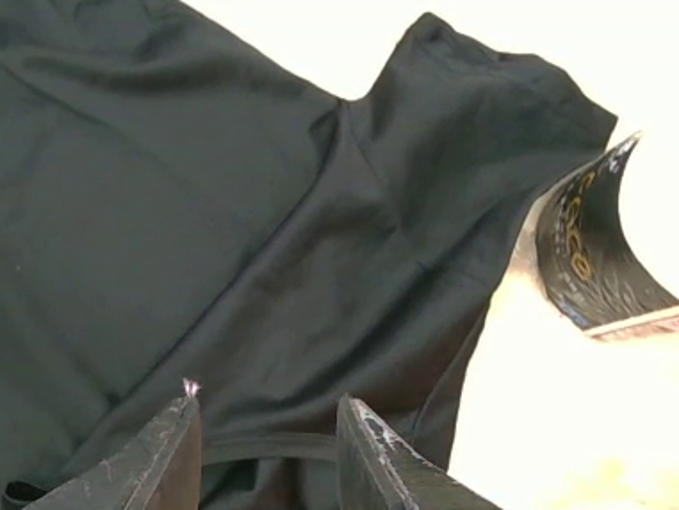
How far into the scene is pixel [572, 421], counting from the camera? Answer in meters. Estimated at 0.40m.
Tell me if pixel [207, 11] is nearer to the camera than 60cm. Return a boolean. true
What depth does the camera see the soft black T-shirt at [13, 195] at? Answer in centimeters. The soft black T-shirt at [13, 195] sits about 38cm away.
